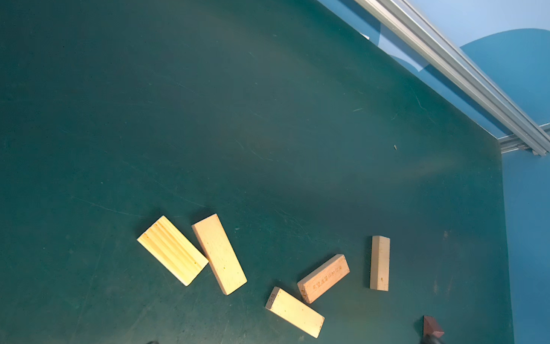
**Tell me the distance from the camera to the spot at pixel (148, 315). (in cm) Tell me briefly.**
Estimated at 22.3 cm.

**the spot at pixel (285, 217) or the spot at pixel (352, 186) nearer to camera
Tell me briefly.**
The spot at pixel (285, 217) is nearer the lens.

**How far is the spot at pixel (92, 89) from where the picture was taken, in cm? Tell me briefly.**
It's 24.8 cm away.

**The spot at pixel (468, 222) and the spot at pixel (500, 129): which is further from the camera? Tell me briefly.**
The more distant is the spot at pixel (500, 129).

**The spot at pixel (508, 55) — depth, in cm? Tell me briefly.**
47.3 cm, roughly.

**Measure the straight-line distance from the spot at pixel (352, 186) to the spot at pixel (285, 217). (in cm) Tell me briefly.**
12.9 cm

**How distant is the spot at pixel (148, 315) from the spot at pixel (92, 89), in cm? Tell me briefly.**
I get 19.7 cm.

